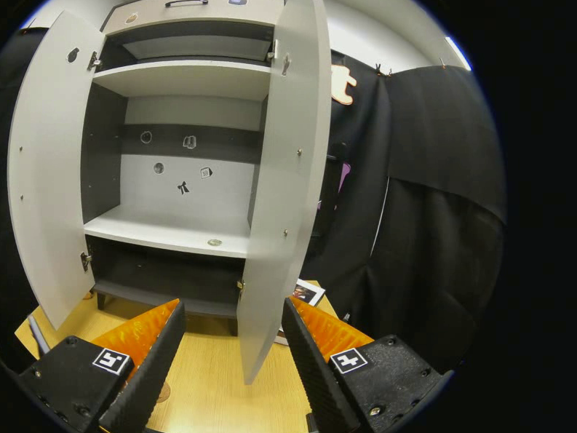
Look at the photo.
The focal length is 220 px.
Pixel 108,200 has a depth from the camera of 0.53 metres.
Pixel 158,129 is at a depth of 0.59 metres.
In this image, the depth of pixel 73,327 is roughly 0.31 metres.
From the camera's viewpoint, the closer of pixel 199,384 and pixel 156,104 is pixel 199,384.
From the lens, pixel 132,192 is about 0.63 metres away.
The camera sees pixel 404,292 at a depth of 0.99 metres.
